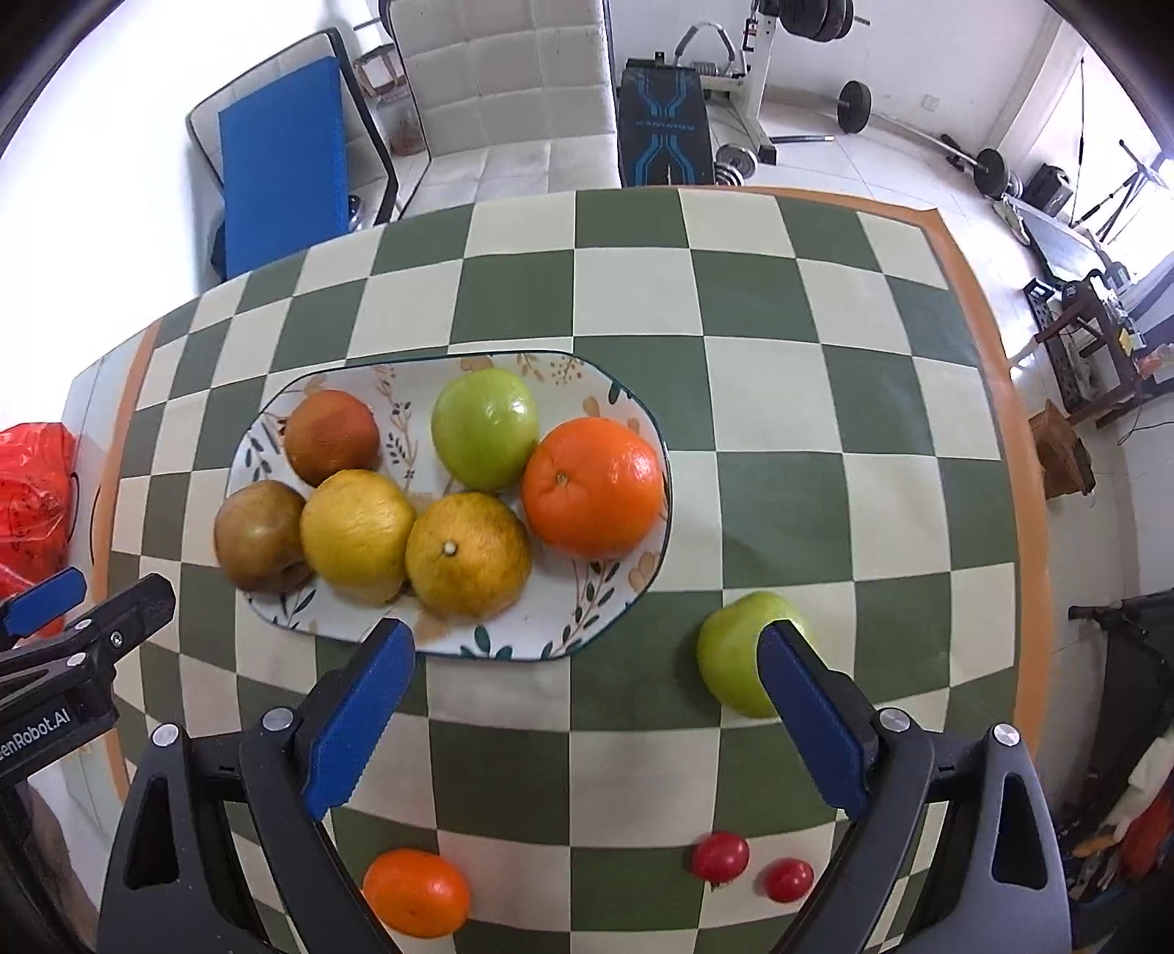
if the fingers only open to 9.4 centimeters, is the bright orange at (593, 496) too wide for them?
nope
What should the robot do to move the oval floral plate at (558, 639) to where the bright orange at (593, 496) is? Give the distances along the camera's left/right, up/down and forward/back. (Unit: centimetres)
right: 1.5, up: 6.6 and back: 2.2
